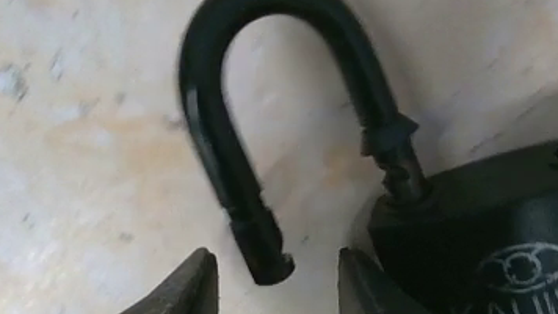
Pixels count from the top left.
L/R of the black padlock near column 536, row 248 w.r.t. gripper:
right
